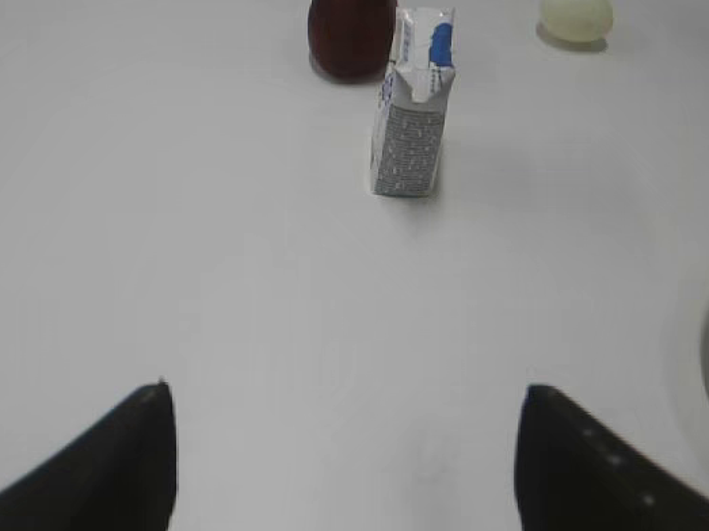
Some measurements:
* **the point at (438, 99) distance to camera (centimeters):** 37.7
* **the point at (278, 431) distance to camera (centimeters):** 33.7
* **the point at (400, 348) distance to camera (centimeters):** 37.2
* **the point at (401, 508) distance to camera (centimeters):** 31.9
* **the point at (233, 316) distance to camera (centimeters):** 37.5
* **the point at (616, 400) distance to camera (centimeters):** 36.0
